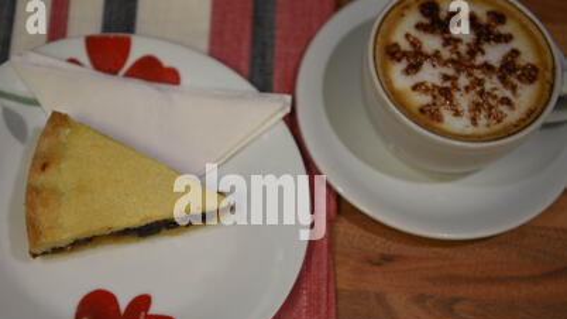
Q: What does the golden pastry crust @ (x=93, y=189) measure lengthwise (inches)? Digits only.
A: 4.1
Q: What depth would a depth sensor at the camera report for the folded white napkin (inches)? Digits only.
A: 17.8
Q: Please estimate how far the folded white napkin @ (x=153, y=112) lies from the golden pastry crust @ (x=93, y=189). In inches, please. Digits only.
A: 2.1
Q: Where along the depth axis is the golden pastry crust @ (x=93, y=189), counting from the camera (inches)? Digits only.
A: 17.4
